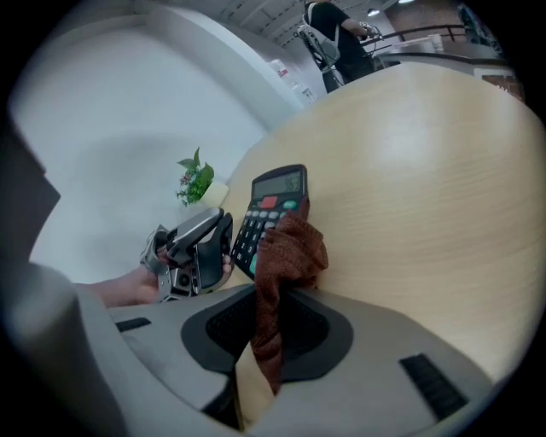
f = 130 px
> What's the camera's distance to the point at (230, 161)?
0.699 m
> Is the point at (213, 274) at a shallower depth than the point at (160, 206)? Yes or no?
Yes
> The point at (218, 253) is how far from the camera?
0.183 m
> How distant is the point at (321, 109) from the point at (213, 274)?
0.555 m
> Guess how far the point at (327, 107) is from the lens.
0.335 m
